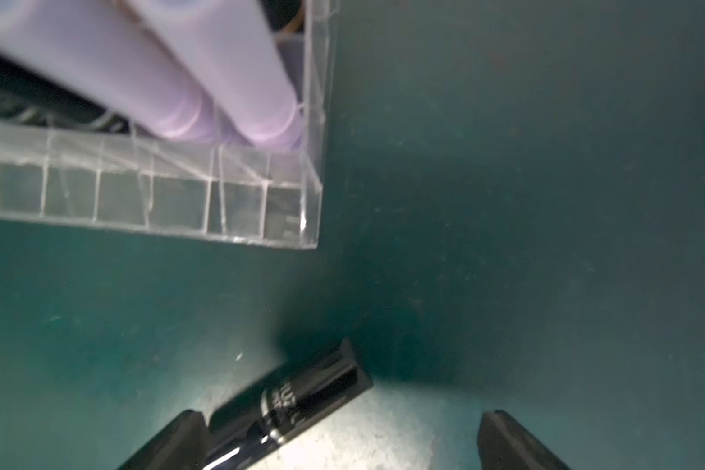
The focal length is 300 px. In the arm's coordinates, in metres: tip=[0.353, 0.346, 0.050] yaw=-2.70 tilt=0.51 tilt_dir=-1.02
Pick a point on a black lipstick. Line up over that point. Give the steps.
Black lipstick: at (286, 403)
Where the gripper would land: (340, 402)
Gap right in the picture ≈ -0.021 m
Gap up in the picture ≈ -0.001 m
Picture right, in the arm's axes = (cos(yaw), sin(yaw)) = (cos(-2.70), sin(-2.70)) = (-0.904, -0.427)
Picture up, in the arm's axes = (-sin(yaw), cos(yaw)) = (0.427, -0.904)
Move = gap right × picture right + gap up × picture up = -0.021 × (-0.904, -0.427) + (-0.001) × (0.427, -0.904) = (0.019, 0.010) m
New position = tip + move = (0.353, 0.346) + (0.019, 0.010) = (0.372, 0.356) m
Distance to move = √(0.019² + 0.010²) = 0.021 m
Already lined up (within 0.02 m)? 0.021 ≥ 0.02, so no
